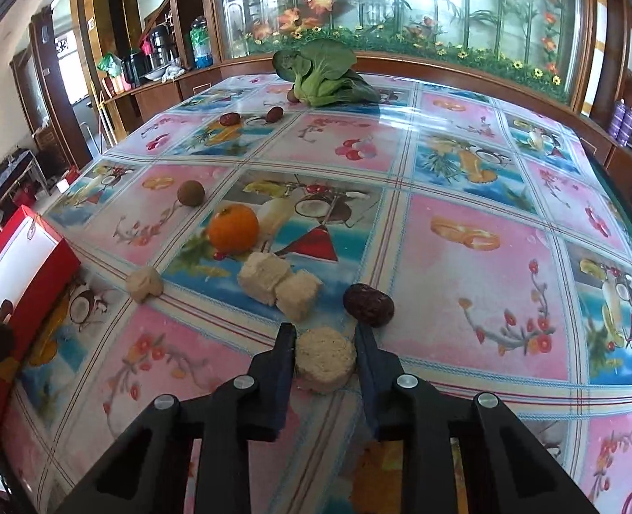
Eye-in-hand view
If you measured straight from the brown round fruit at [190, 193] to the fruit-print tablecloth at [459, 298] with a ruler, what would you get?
roughly 20.6 centimeters
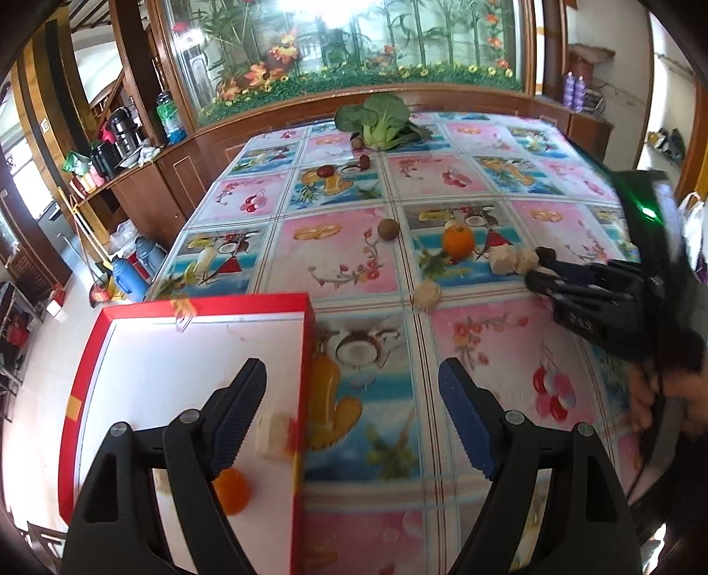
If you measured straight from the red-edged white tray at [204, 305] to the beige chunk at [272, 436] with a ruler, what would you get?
roughly 13.1 centimeters
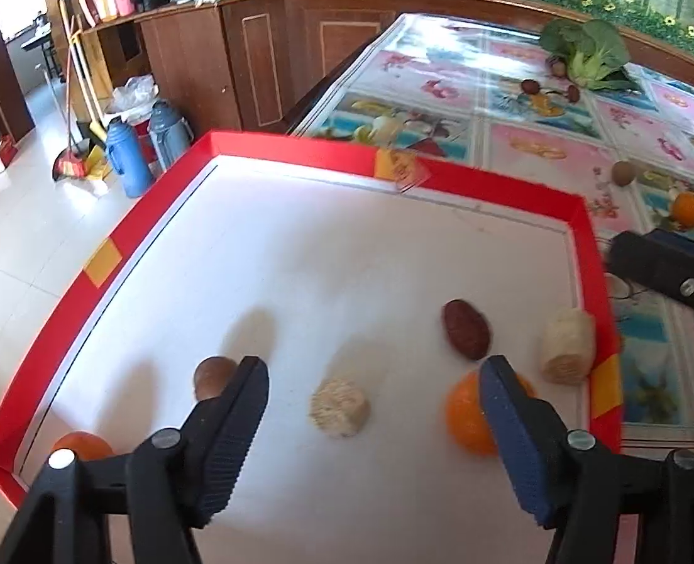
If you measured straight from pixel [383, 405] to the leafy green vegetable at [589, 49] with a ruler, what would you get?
roughly 50.9 centimeters
